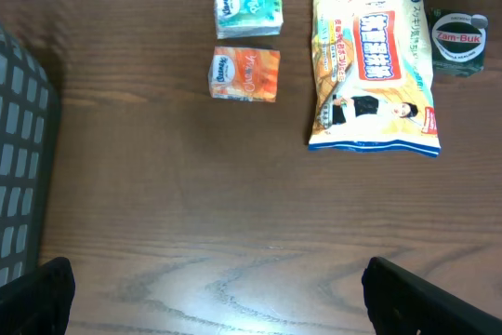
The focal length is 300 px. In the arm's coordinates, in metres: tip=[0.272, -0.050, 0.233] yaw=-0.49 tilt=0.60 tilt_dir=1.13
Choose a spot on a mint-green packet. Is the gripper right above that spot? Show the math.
Mint-green packet: pixel (246, 18)
Going straight down, the gripper lands at: (220, 229)
Gap right in the picture ≈ 0.027 m
Gap up in the picture ≈ 0.230 m
Picture right, in the arm's axes = (cos(yaw), sin(yaw)) = (cos(-0.49), sin(-0.49)) = (0.882, -0.471)
Picture up, in the arm's axes = (-sin(yaw), cos(yaw)) = (0.471, 0.882)
Move = gap right × picture right + gap up × picture up = 0.027 × (0.882, -0.471) + 0.230 × (0.471, 0.882) = (0.132, 0.190) m
New position = tip + move = (0.272, -0.050) + (0.132, 0.190) = (0.404, 0.140) m
Distance to move = √(0.132² + 0.190²) = 0.231 m
Lined up (within 0.02 m)? 0.231 ≥ 0.02, so no
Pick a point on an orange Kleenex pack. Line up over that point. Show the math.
Orange Kleenex pack: pixel (244, 66)
Going straight down, the gripper lands at: (220, 229)
Gap right in the picture ≈ 0.026 m
Gap up in the picture ≈ 0.175 m
Picture right, in the arm's axes = (cos(yaw), sin(yaw)) = (cos(-0.49), sin(-0.49)) = (0.882, -0.471)
Picture up, in the arm's axes = (-sin(yaw), cos(yaw)) = (0.471, 0.882)
Move = gap right × picture right + gap up × picture up = 0.026 × (0.882, -0.471) + 0.175 × (0.471, 0.882) = (0.105, 0.142) m
New position = tip + move = (0.272, -0.050) + (0.105, 0.142) = (0.377, 0.092) m
Distance to move = √(0.105² + 0.142²) = 0.177 m
Lined up already (within 0.02 m)? 0.177 ≥ 0.02, so no
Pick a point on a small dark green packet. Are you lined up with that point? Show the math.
Small dark green packet: pixel (457, 28)
Going straight down, the gripper lands at: (220, 229)
Gap right in the picture ≈ 0.255 m
Gap up in the picture ≈ 0.219 m
Picture right, in the arm's axes = (cos(yaw), sin(yaw)) = (cos(-0.49), sin(-0.49)) = (0.882, -0.471)
Picture up, in the arm's axes = (-sin(yaw), cos(yaw)) = (0.471, 0.882)
Move = gap right × picture right + gap up × picture up = 0.255 × (0.882, -0.471) + 0.219 × (0.471, 0.882) = (0.328, 0.073) m
New position = tip + move = (0.272, -0.050) + (0.328, 0.073) = (0.600, 0.023) m
Distance to move = √(0.328² + 0.073²) = 0.336 m
Lined up (within 0.02 m)? 0.336 ≥ 0.02, so no
